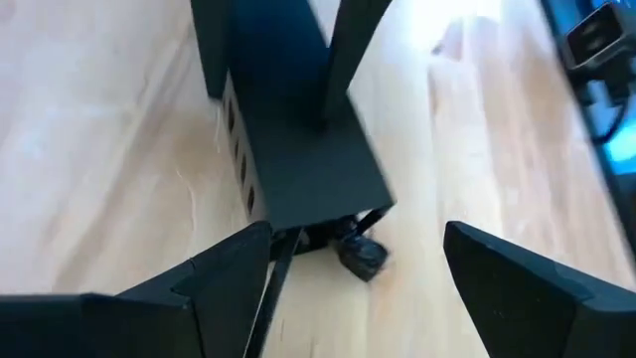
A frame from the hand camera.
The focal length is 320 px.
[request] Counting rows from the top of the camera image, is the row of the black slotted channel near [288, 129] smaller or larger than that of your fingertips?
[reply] smaller
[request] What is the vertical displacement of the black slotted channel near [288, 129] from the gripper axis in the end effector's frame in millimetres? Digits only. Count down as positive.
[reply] -29
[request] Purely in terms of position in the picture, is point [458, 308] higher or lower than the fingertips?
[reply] lower
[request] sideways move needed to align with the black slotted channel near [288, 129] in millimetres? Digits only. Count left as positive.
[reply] 24
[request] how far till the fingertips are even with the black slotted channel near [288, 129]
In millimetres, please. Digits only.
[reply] 42
